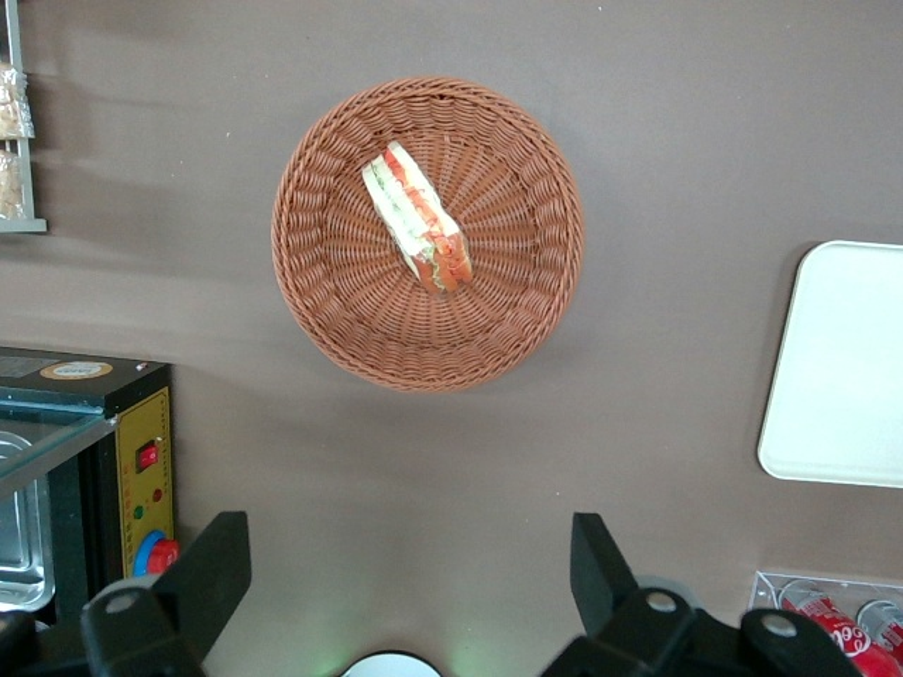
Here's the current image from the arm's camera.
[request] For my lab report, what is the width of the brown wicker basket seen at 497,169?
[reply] 29.1 centimetres
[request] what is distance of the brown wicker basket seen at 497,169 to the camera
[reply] 54.3 centimetres
